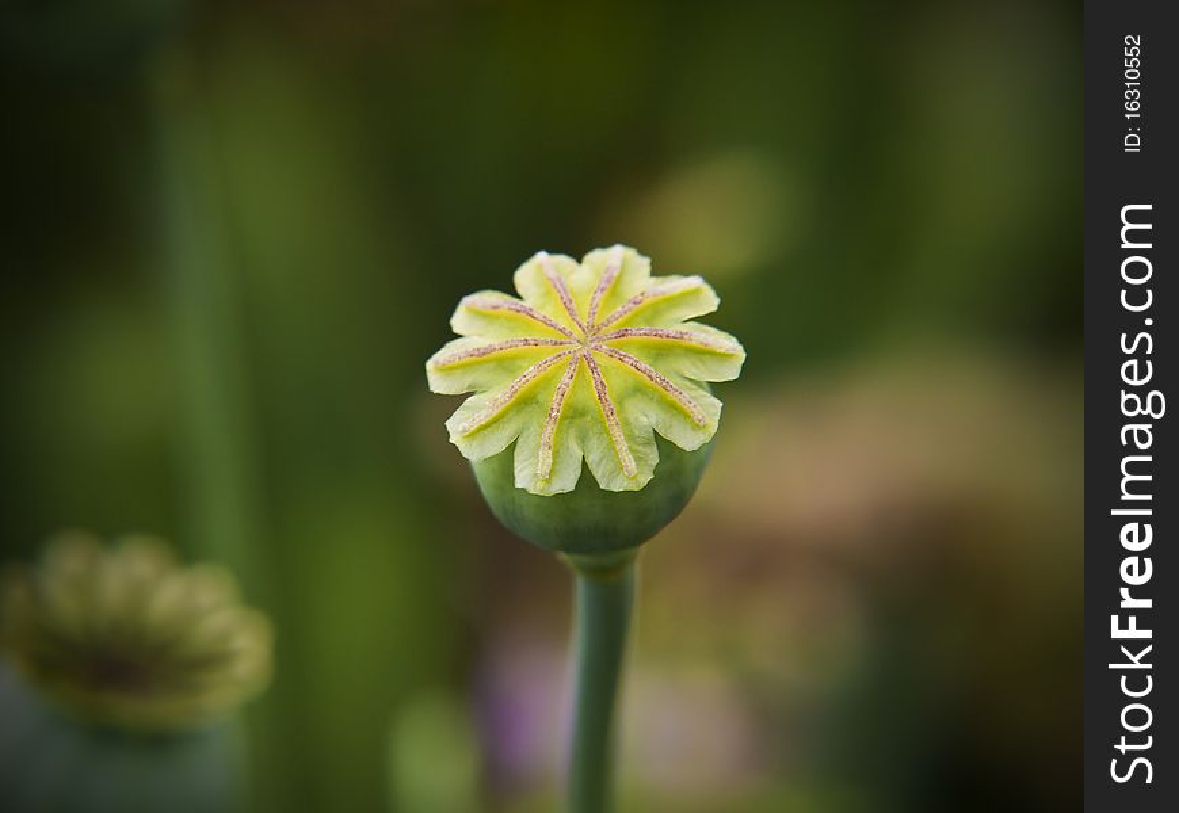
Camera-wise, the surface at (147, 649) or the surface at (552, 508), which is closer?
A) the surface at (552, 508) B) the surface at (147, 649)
A)

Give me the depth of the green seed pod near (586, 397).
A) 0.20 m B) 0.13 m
A)

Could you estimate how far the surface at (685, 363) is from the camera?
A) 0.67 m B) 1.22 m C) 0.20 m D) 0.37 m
C)

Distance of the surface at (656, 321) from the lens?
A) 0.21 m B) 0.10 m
A)

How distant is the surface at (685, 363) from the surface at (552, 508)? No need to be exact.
0.02 m.

